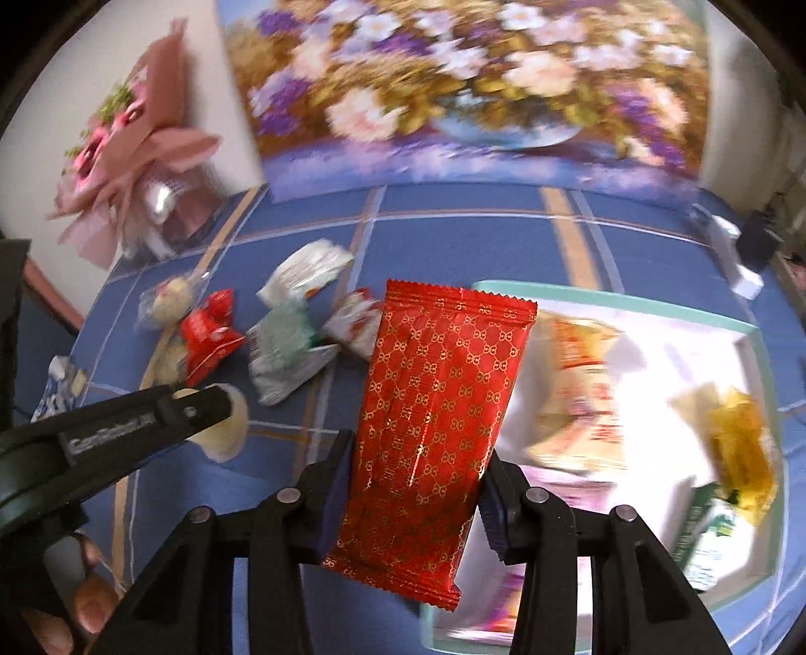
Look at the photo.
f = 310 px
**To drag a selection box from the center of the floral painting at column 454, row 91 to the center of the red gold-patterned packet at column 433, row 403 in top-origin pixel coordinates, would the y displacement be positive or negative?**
positive

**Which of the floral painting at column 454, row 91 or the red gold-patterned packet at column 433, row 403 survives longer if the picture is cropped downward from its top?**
the red gold-patterned packet

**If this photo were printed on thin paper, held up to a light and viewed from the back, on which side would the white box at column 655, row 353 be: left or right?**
left

